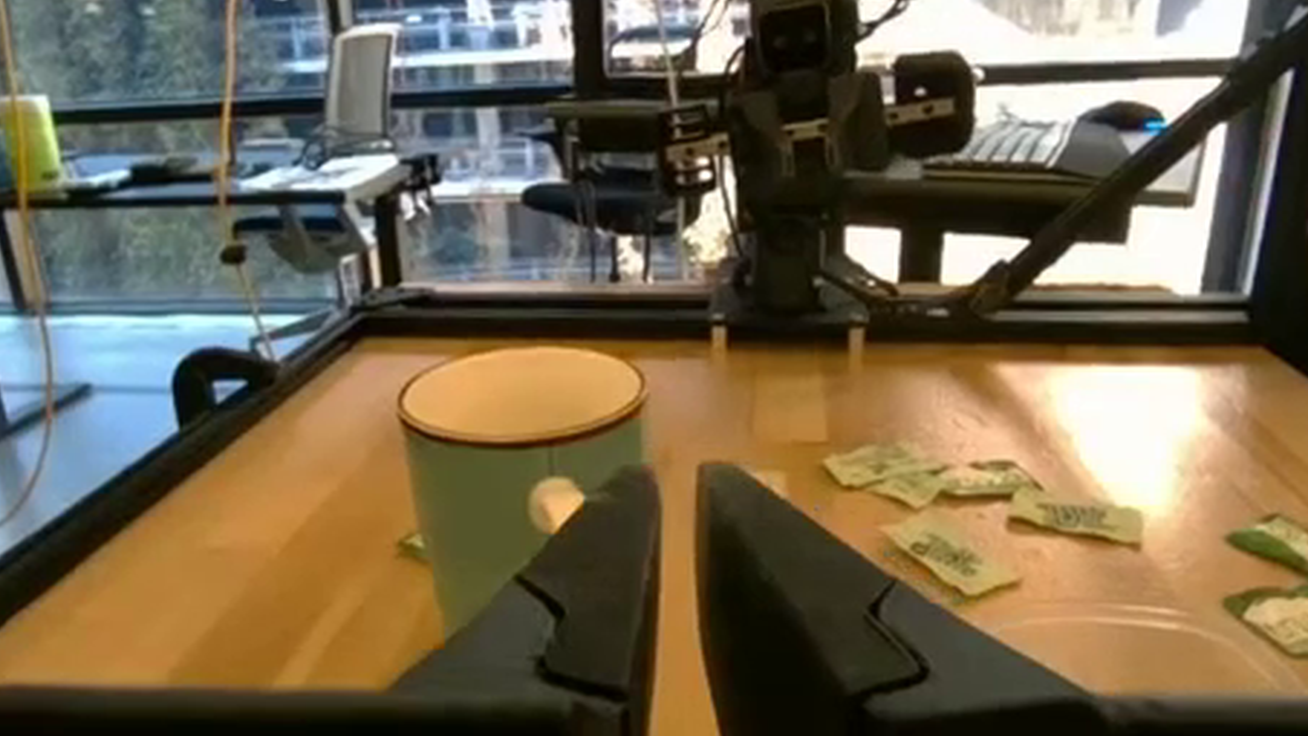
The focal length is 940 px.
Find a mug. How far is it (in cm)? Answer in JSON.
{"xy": [521, 414], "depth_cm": 34.5}
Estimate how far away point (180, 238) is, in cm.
361.2
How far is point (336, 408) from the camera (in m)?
0.666
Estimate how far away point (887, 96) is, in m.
0.573
